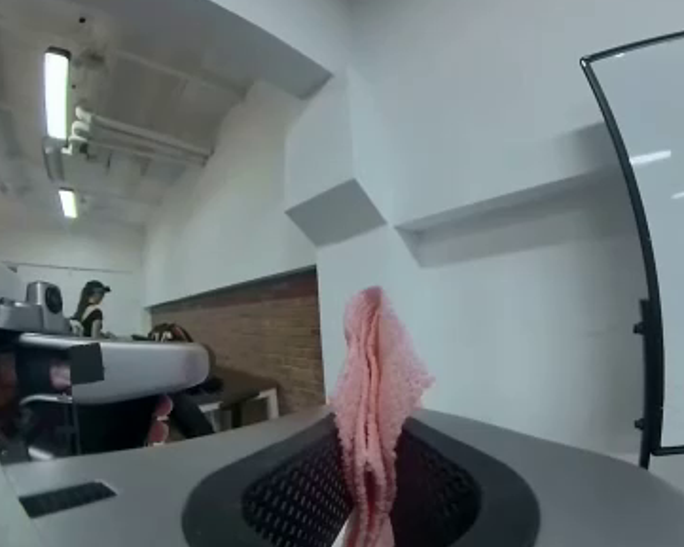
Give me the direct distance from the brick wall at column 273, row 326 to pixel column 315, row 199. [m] Approx. 1.059 metres
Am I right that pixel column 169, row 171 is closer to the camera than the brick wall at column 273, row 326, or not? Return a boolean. False
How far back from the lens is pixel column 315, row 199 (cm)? Approx. 103.5 centimetres
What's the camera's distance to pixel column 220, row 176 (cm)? Approx. 231.3 centimetres
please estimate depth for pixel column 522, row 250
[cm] Approx. 80.7 centimetres
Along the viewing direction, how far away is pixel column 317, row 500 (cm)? Approx. 8.5 centimetres
